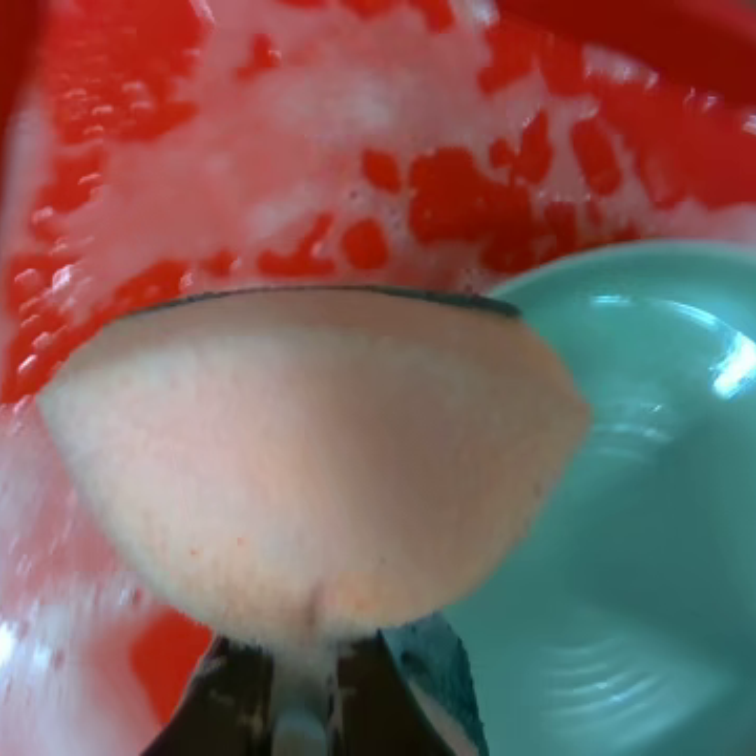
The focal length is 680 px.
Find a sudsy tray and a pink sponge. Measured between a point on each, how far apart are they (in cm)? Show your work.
Sudsy tray: at (185, 145), depth ≈ 15.0 cm
Pink sponge: at (320, 437), depth ≈ 7.7 cm
Offset across the image ≈ 6.4 cm
Depth offset = 15.0 − 7.7 = 7.3 cm
Total distance = √(offset across the image² + depth offset²) = √(6.4² + 7.3²) = 9.7 cm
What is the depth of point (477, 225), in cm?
16.4
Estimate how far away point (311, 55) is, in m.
0.150
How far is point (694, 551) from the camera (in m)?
0.189
